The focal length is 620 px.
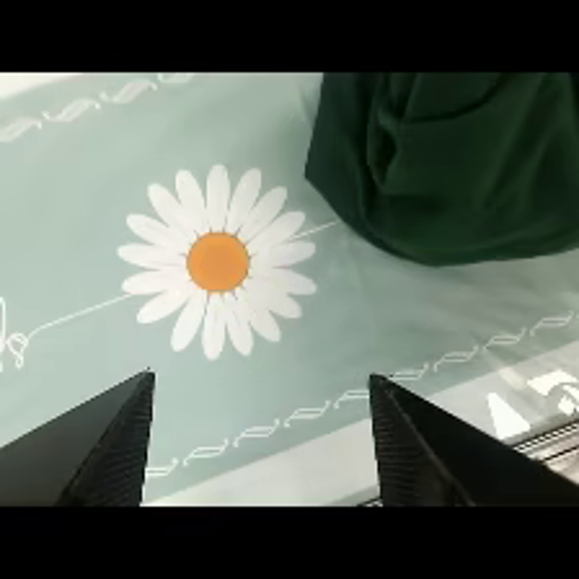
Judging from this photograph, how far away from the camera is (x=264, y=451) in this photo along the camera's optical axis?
40.0 cm

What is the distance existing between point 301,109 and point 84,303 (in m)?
0.175

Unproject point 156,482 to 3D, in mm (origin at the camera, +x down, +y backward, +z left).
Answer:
(116, -393, 72)

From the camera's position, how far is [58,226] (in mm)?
363

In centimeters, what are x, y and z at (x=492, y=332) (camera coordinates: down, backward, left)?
(2.2, -40.9, -14.7)

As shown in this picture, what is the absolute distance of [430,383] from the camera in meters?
0.408

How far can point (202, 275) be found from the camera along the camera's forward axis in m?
0.378

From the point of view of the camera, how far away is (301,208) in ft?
1.249

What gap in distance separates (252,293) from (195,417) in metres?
0.086

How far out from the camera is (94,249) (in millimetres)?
368

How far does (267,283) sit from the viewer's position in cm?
38.4

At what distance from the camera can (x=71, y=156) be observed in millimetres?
359

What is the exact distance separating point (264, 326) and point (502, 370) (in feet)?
0.537

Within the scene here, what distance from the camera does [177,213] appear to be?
1.218ft

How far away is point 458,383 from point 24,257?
0.934 feet

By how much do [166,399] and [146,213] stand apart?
0.115 metres

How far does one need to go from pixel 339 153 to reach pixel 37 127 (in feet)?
0.580

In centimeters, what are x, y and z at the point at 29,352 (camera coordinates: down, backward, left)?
(3.2, -37.1, 14.3)
